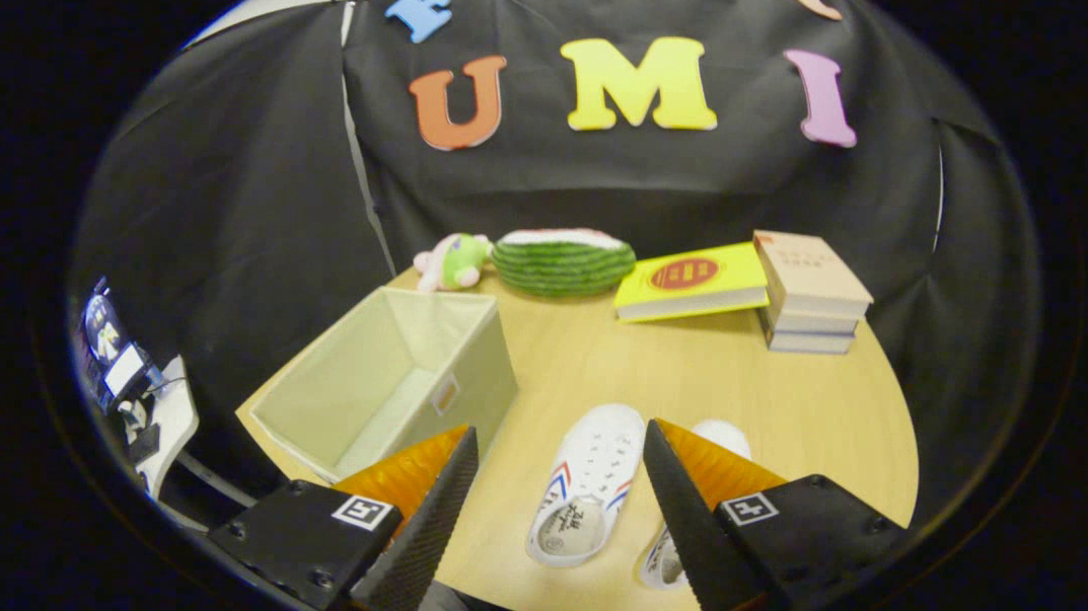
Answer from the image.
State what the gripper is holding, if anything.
The gripper isn't holding anything.
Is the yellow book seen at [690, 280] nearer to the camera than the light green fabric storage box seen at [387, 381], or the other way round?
Checking the light green fabric storage box seen at [387, 381] against the yellow book seen at [690, 280], the one with less depth is the light green fabric storage box.
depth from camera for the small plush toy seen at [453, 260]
The small plush toy seen at [453, 260] is at a depth of 68.3 cm.
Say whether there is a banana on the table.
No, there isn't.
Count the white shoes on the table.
There are two white shoes.
